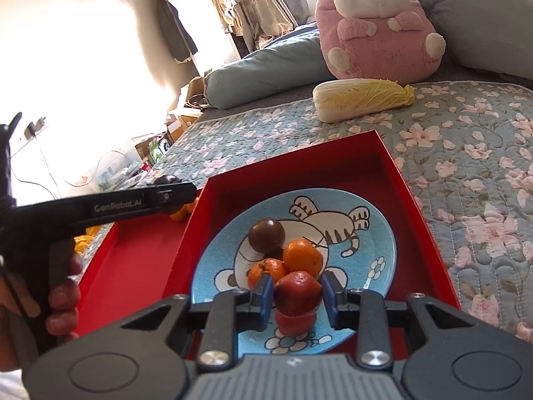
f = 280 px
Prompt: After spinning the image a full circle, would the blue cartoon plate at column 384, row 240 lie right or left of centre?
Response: right

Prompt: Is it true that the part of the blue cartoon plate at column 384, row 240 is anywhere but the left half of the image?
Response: yes

